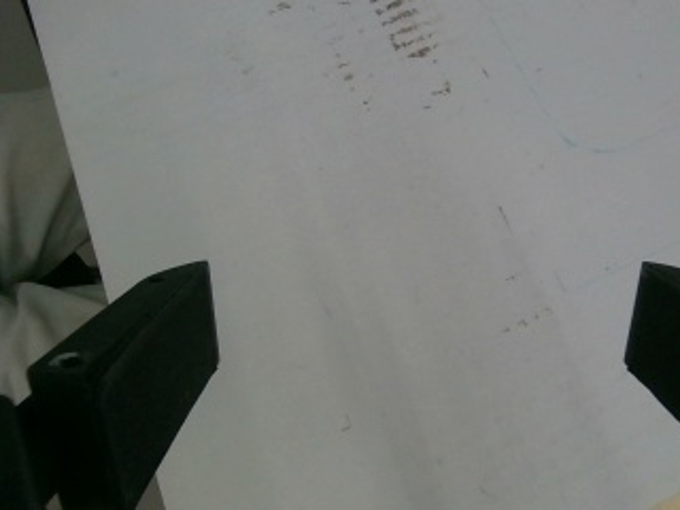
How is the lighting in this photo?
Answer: The lighting is dim and fairly even, giving the picture a dull grey look.
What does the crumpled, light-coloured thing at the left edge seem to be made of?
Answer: It seems to be made of fabric.
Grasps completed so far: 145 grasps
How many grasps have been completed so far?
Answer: 145 grasps have been completed so far.
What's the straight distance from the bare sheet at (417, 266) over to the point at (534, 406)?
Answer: 10.3cm
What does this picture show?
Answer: Two dark gripper fingers are held open over a flat, pale surface with brown scuffs and faint blue lines, with some crumpled cloth at the left edge.
